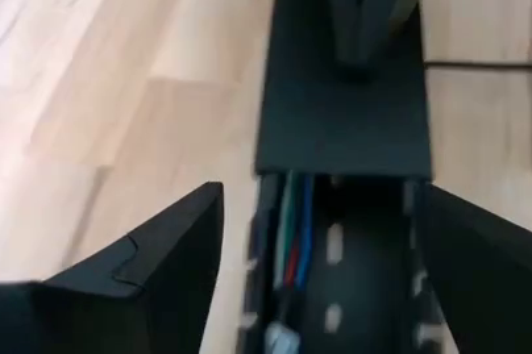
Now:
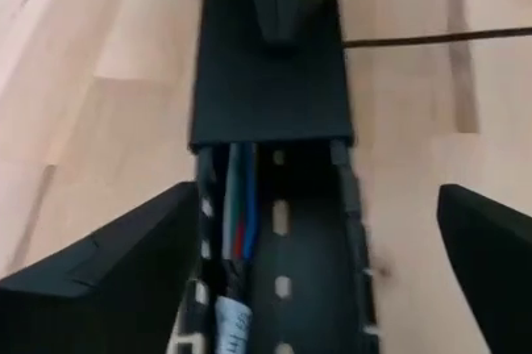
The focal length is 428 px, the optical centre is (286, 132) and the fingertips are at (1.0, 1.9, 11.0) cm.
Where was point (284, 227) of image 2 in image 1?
[338, 253]
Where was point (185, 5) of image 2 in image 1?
[248, 4]
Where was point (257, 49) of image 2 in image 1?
[331, 68]
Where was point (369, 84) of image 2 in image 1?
[440, 111]
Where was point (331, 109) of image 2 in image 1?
[408, 146]
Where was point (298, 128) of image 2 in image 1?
[371, 163]
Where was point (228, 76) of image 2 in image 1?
[298, 98]
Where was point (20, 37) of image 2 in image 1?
[78, 26]
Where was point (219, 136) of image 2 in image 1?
[286, 163]
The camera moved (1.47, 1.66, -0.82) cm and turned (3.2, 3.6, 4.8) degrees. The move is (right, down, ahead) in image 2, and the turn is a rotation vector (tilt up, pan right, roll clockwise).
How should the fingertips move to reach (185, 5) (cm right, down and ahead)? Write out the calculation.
Match in image 1: (248, 4)
Lens distortion: small
Corrected for the turn = (248, 4) rotated by (-3.2, -3.6, -4.8) degrees = (212, 33)
Parallax in y = 33 − 5 = 28 px
Pixels from centre = 33 − 132 = -99 px
Depth = (focal length × move down − pixels from centre × move ahead) / parallax = (428 × 1.66 − (-99) × (-0.82)) / 28 = (710.48 − 81.18) / 28 = 629.3 / 28 = 22.5 cm
Right of the camera = (x − centre x) × depth / focal length = (185 − 286) × 22.5 / 428 = -5.3 cm
Down from the camera = (y − centre y) × depth / focal length = (5 − 132) × 22.5 / 428 = -6.7 cm
Offset = (right, down, depth) − fingertips = (-5.3, -6.7, 22.5) − (1.0, 1.9, 11.0) = (-6.3, -8.6, 11.5) cm
If I closed now, would that point be between the fingertips? no
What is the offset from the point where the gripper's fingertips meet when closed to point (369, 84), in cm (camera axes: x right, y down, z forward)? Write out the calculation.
Match in image 1: (440, 111)
Lens distortion: small
Corrected for the turn = (440, 111) rotated by (-3.2, -3.6, -4.8) degrees = (409, 124)
Parallax in x = 409 − 369 = 40 px
Pixels from centre = 409 − 286 = 123 px
Depth = (focal length × move right − pixels from centre × move ahead) / parallax = (428 × 1.47 − 123 × (-0.82)) / 40 = (629.16 − (-100.86)) / 40 = 730.02 / 40 = 18.3 cm
Right of the camera = (x − centre x) × depth / focal length = (369 − 286) × 18.3 / 428 = 3.5 cm
Down from the camera = (y − centre y) × depth / focal length = (84 − 132) × 18.3 / 428 = -2.1 cm
Offset = (right, down, depth) − fingertips = (3.5, -2.1, 18.3) − (1.0, 1.9, 11.0) = (2.5, -4.0, 7.3) cm
If I closed now, would that point be between the fingertips? no
